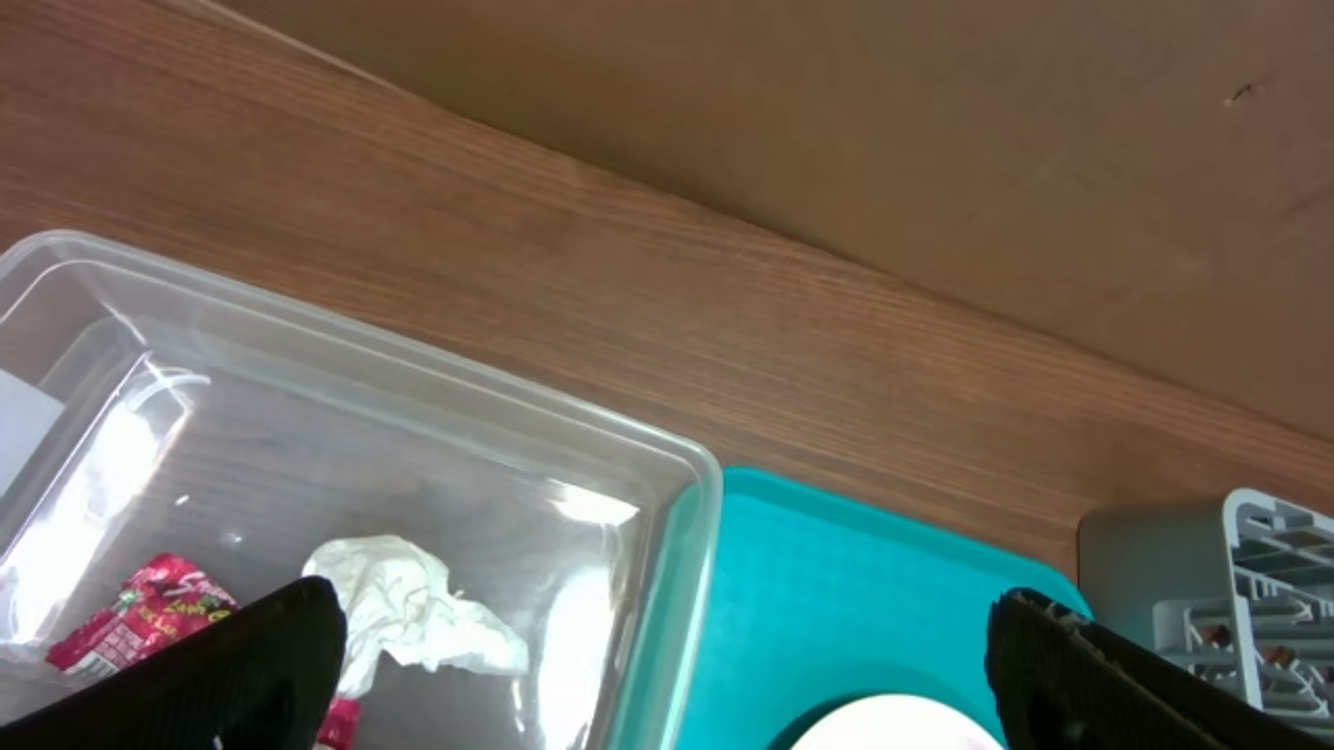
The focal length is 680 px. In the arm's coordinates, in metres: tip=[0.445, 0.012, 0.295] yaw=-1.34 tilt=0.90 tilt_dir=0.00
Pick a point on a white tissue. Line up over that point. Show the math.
White tissue: pixel (409, 621)
Where the gripper would land: (508, 653)
Error right in the image ≈ -0.047 m
Error up in the image ≈ 0.012 m
Image right, in the arm's axes = (cos(yaw), sin(yaw)) = (cos(-1.34), sin(-1.34)) = (0.229, -0.973)
Image up, in the arm's axes = (-sin(yaw), cos(yaw)) = (0.973, 0.229)
Move = error right × image right + error up × image up = -0.047 × (0.229, -0.973) + 0.012 × (0.973, 0.229) = (0.001, 0.048) m
New position = tip + move = (0.445, 0.012) + (0.001, 0.048) = (0.446, 0.060) m
Length of the move = √(0.001² + 0.048²) = 0.048 m
Lined up before moving (within 0.02 m)? 0.048 ≥ 0.02, so no
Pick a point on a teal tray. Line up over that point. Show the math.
Teal tray: pixel (855, 592)
Where the gripper would land: (508, 653)
Error right in the image ≈ 0.213 m
Error up in the image ≈ 0.039 m
Image right, in the arm's axes = (cos(yaw), sin(yaw)) = (cos(-1.34), sin(-1.34)) = (0.229, -0.973)
Image up, in the arm's axes = (-sin(yaw), cos(yaw)) = (0.973, 0.229)
Move = error right × image right + error up × image up = 0.213 × (0.229, -0.973) + 0.039 × (0.973, 0.229) = (0.087, -0.198) m
New position = tip + move = (0.445, 0.012) + (0.087, -0.198) = (0.532, -0.186) m
Length of the move = √(0.087² + (-0.198)²) = 0.216 m
Lined up before moving (within 0.02 m)? 0.216 ≥ 0.02, so no
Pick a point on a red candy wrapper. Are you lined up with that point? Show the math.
Red candy wrapper: pixel (174, 603)
Where the gripper would land: (508, 653)
Error right in the image ≈ -0.152 m
Error up in the image ≈ 0.018 m
Image right, in the arm's axes = (cos(yaw), sin(yaw)) = (cos(-1.34), sin(-1.34)) = (0.229, -0.973)
Image up, in the arm's axes = (-sin(yaw), cos(yaw)) = (0.973, 0.229)
Move = error right × image right + error up × image up = -0.152 × (0.229, -0.973) + 0.018 × (0.973, 0.229) = (-0.017, 0.152) m
New position = tip + move = (0.445, 0.012) + (-0.017, 0.152) = (0.428, 0.164) m
Length of the move = √((-0.017)² + 0.152²) = 0.153 m
Lined up (within 0.02 m)? 0.153 ≥ 0.02, so no
